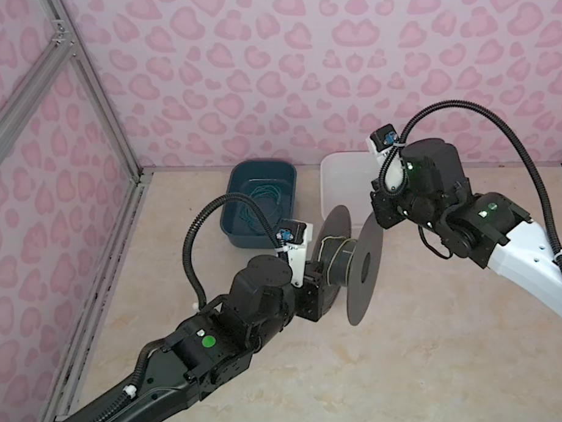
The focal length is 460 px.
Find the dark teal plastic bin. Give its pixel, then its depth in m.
(250, 214), 1.092 m
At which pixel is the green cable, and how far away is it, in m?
(246, 216), 1.110 m
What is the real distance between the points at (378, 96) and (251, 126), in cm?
32.8
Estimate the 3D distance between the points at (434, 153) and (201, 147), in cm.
80.9
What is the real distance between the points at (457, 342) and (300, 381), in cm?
32.5
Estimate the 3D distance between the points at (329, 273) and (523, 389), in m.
0.449
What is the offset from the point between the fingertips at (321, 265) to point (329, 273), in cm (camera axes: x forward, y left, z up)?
2.2, -1.3, -1.5
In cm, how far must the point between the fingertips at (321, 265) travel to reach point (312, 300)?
10.7
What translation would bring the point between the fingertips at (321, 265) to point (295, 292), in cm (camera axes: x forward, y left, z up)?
-10.9, 3.5, -2.4
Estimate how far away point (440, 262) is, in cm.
104.9
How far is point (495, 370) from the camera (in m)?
0.889
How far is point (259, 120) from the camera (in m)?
1.154
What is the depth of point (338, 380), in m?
0.878
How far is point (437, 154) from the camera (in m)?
0.554
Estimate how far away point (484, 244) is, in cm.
53.8
